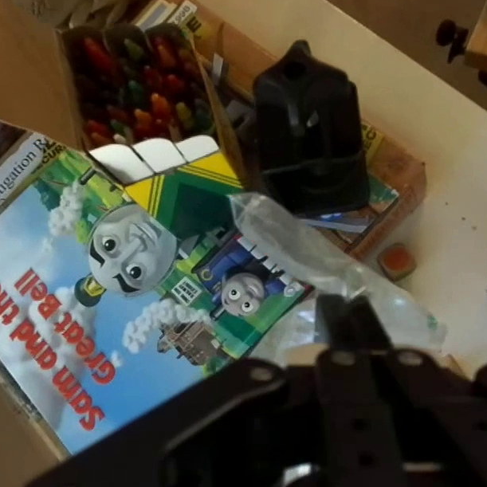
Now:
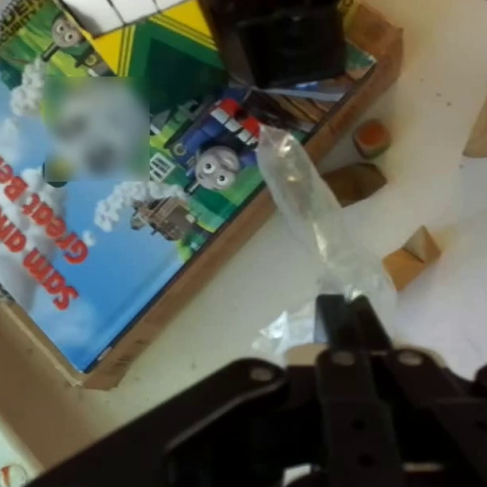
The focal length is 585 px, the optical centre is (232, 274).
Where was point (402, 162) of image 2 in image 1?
[427, 287]
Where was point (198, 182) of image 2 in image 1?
[224, 308]
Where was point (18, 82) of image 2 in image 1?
[56, 203]
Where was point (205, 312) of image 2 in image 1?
hidden
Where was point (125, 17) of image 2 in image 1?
[155, 169]
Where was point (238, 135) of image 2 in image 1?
[264, 262]
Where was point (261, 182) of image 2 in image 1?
[285, 309]
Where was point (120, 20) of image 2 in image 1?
[151, 171]
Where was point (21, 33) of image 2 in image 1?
[62, 156]
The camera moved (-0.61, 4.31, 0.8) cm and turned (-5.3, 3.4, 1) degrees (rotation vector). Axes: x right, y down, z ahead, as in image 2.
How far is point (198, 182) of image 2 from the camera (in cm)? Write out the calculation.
Same point in image 1: (224, 308)
Lens distortion: small
Corrected for the turn = (224, 308) rotated by (5.3, -3.4, -1) degrees = (189, 254)
Parallax in y = 254 - 182 = 72 px
Pixels from centre = 254 - 274 = -20 px
Depth = (focal length * move down - pixels from centre * move ahead) / parallax = (585 * 4.31 - (-20) * 0.8) / 72 = (2521.35 - (-16)) / 72 = 2537.35 / 72 = 35.2 cm
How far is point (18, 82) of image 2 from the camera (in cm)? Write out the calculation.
Same point in image 1: (56, 203)
Lens distortion: small
Corrected for the turn = (56, 203) rotated by (5.3, -3.4, -1) degrees = (13, 149)
Parallax in y = 149 - 82 = 67 px
Pixels from centre = 149 - 274 = -125 px
Depth = (focal length * move down - pixels from centre * move ahead) / parallax = (585 * 4.31 - (-125) * 0.8) / 67 = (2521.35 - (-100)) / 67 = 2621.35 / 67 = 39.1 cm
